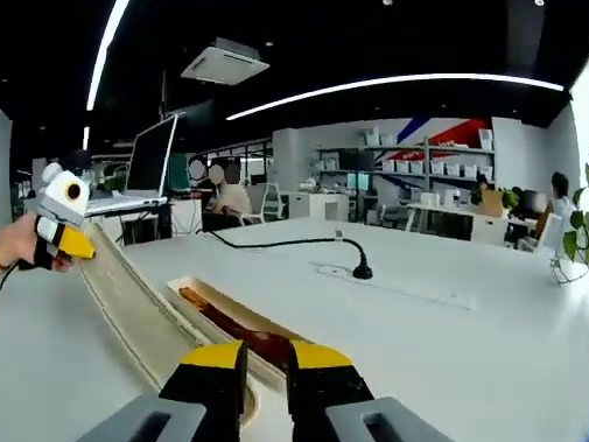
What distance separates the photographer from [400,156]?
4.596 metres

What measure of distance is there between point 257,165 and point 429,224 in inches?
155.87

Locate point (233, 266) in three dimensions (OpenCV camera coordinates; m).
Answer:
(-0.116, 0.088, 0.459)

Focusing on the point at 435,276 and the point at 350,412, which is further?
the point at 435,276

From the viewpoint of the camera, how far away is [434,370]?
6.94 inches

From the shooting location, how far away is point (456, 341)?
21.6 cm

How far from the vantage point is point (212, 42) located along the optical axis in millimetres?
2237

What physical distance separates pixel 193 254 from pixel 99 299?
0.371m

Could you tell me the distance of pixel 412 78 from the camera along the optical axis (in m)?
2.846

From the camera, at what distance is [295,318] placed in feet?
0.923

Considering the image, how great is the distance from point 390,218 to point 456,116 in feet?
8.673

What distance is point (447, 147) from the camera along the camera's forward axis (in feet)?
12.608

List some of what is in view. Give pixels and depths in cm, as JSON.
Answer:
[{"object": "wooden strip", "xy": [137, 308], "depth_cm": 14.7}, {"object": "plug", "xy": [362, 269], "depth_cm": 41.5}, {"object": "white table", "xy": [457, 349], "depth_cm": 20.0}]

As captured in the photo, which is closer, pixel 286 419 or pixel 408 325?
pixel 286 419

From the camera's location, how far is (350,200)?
4181mm

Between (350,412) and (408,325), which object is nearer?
(350,412)

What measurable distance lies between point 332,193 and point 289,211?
935 millimetres

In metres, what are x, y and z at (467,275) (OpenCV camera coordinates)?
(0.369, 0.109, 0.418)
